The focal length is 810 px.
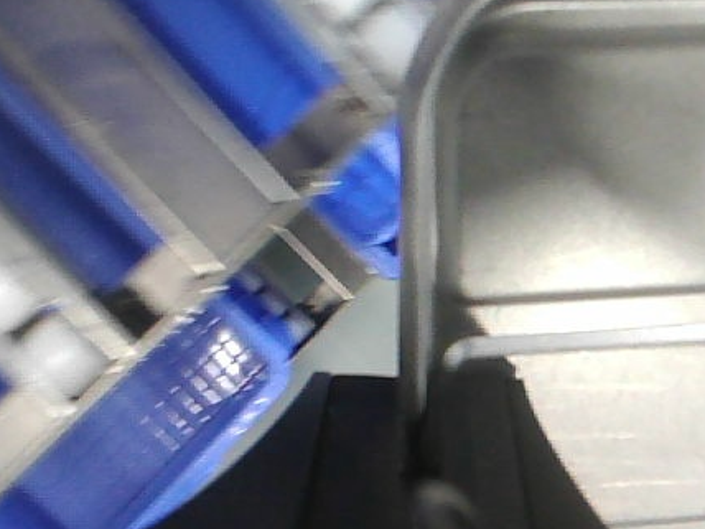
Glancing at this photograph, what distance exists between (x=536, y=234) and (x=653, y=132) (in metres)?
0.025

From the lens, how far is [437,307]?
0.132 m

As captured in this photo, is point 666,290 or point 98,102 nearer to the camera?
point 666,290

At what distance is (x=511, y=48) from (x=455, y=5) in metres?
0.017

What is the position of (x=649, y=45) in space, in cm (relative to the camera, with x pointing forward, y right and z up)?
(12.8, 4.7, 3.5)

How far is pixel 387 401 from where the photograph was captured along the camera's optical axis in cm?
10.7

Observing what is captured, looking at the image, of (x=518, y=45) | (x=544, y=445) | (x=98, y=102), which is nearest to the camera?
(x=544, y=445)

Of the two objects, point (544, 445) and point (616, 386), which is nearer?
point (544, 445)

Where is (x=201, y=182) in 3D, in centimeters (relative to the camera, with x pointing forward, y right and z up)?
(31.6, -5.7, 3.1)

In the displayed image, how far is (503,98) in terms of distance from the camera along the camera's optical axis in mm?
130

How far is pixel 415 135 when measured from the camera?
112 millimetres

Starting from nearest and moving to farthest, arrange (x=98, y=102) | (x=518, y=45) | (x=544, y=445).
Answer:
(x=544, y=445)
(x=518, y=45)
(x=98, y=102)

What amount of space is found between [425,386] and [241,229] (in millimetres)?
216

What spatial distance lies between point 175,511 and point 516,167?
7.9 centimetres

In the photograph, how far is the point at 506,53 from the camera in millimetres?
127

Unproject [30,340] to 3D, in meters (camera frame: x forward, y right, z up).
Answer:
(0.323, -0.122, -0.029)

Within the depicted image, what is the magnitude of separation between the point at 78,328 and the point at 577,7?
0.832 feet

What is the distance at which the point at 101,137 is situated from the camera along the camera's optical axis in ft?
1.026

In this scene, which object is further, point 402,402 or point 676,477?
point 676,477

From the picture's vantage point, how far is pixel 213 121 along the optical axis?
320 millimetres

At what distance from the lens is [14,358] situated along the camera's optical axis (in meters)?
0.324

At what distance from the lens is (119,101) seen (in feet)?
1.034

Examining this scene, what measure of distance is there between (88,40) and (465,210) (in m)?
0.228
